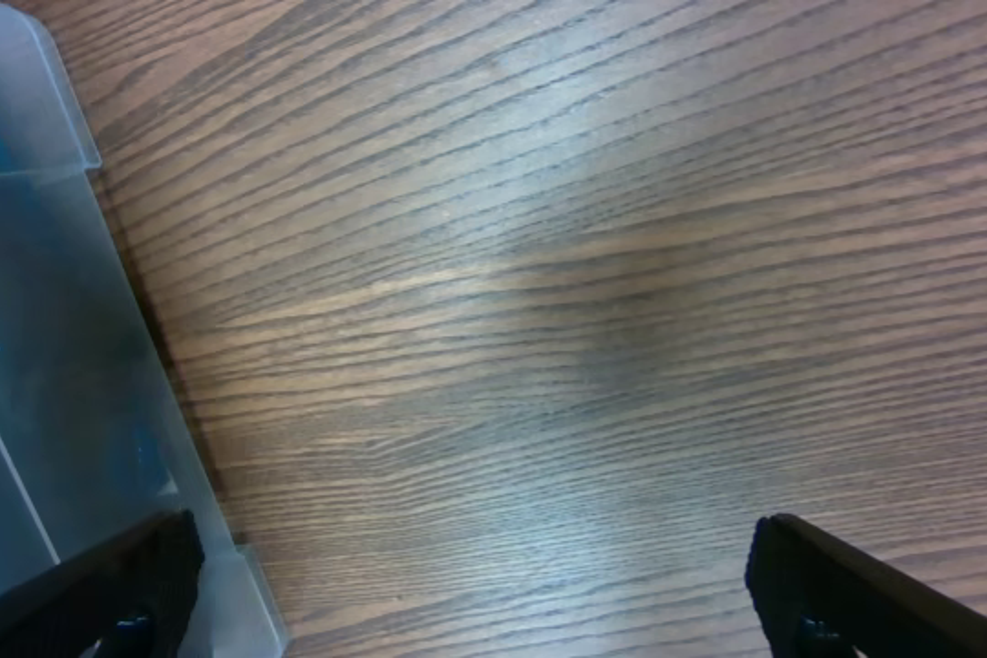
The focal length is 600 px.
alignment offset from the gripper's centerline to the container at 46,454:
Left by 16.5cm and down by 6.7cm.
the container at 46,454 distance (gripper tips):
21.0cm.
